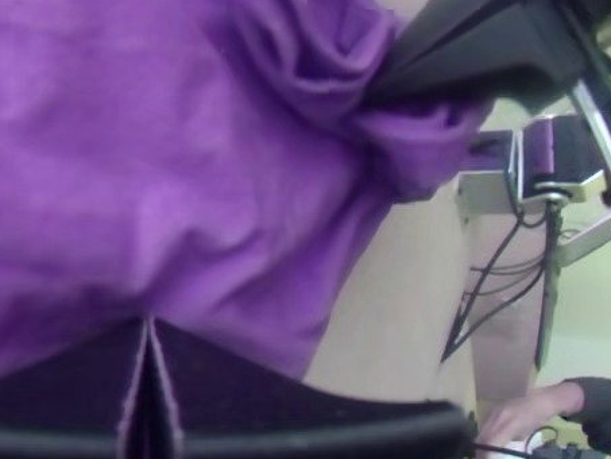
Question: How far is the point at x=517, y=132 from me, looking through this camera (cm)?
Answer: That's 44.9 centimeters.

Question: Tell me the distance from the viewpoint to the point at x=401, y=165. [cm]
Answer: Estimated at 17.0 centimeters.

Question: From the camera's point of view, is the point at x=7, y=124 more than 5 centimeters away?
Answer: yes

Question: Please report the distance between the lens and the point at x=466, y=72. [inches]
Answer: It's roughly 6.2 inches from the lens.

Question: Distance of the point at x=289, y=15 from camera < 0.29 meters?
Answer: yes

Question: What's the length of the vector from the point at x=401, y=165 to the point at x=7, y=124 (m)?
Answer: That's roughly 0.132 meters.

